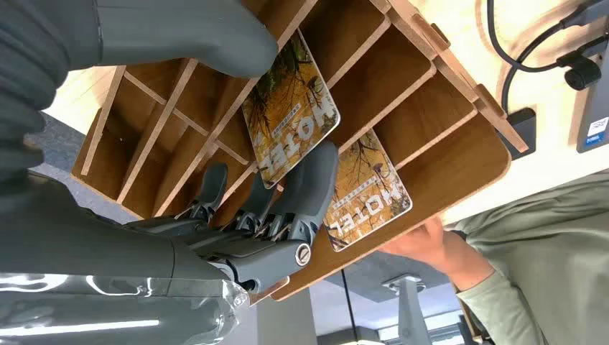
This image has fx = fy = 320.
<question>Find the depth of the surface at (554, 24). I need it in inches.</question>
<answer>approximately 10.3 inches</answer>
